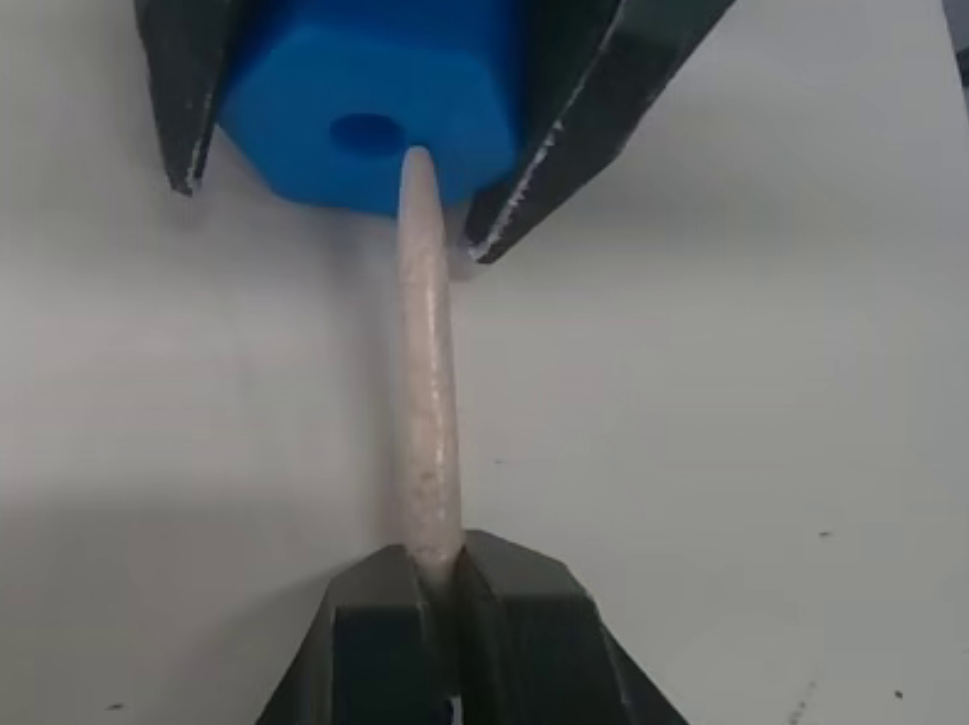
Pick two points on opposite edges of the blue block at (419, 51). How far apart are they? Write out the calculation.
Real span ≈ 2.5 cm
Opposite edges: (240, 44), (521, 56)
Span in pixels = sqrt((521 - 240)^2 + (56 - 44)^2) = 281 px
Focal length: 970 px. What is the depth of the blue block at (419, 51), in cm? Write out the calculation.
Depth = focal length * real span / span in pixels = 970 * 2.5 / 281 = 8.6 cm
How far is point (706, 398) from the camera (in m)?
0.114
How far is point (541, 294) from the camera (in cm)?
11.3
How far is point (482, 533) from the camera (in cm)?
10.0
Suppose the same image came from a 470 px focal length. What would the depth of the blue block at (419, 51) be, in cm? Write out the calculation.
Depth = focal length * real span / span in pixels = 470 * 2.5 / 281 = 4.2 cm
